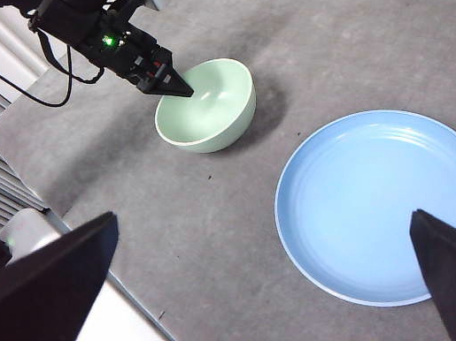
Distance from the end of the fingers to the green bowl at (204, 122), please.
42.1 centimetres
Distance from the end of the fingers to the blue plate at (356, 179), please.
30.7 centimetres
